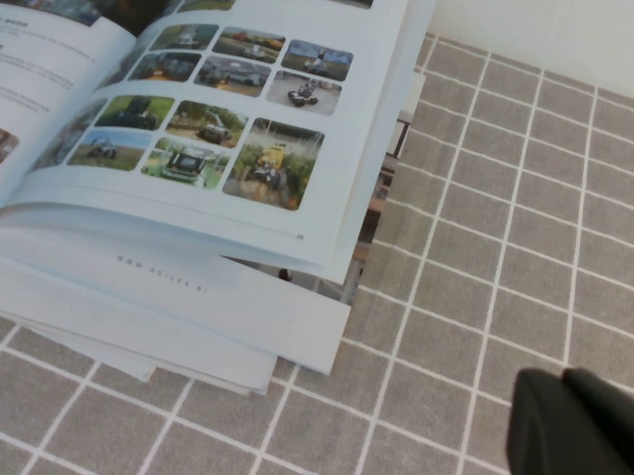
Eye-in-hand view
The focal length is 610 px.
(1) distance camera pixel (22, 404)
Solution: About 0.300 meters.
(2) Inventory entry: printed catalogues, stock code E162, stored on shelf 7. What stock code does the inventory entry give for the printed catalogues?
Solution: The stock code given for the printed catalogues is E162.
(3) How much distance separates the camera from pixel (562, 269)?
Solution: About 0.407 meters.
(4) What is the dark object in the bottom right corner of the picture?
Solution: Part of the black gripper
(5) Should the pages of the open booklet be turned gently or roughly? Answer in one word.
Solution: Gently
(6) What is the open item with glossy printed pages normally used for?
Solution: It is normally used for reading and looking at printed pictures and information.
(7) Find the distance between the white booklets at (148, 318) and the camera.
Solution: About 0.331 meters.
